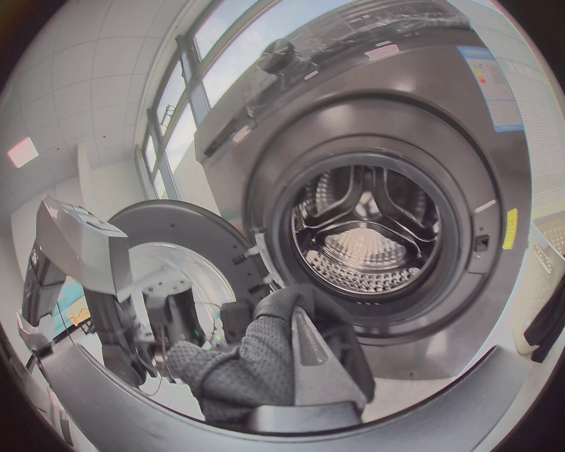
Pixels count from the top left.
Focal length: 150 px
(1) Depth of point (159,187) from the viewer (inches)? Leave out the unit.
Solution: 103.9
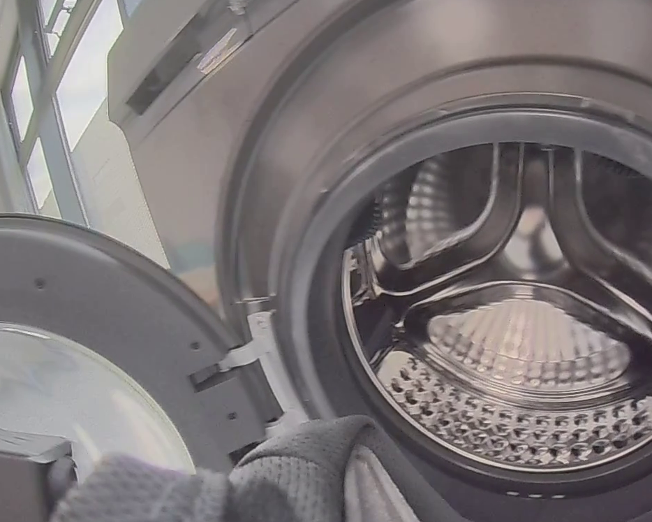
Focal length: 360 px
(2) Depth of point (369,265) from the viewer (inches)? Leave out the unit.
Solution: 23.2
